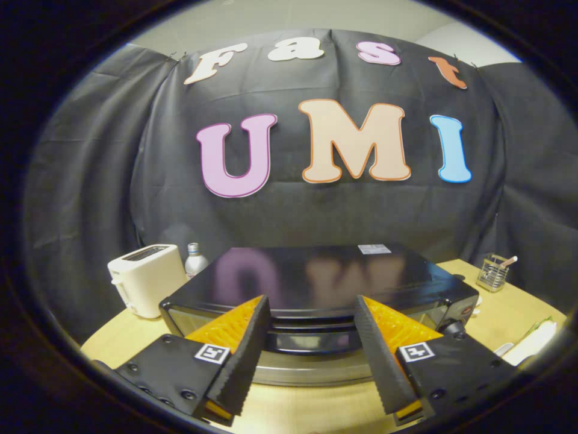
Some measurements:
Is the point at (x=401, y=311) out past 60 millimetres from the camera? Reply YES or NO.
YES.
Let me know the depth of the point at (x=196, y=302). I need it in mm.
Approx. 161 millimetres.
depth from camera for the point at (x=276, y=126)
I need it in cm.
Approx. 57.6 centimetres.
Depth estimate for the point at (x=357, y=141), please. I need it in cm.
Approx. 54.7 centimetres.
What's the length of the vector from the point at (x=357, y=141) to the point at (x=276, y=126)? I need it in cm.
Approx. 26.4 centimetres.
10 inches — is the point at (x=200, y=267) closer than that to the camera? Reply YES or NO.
NO.
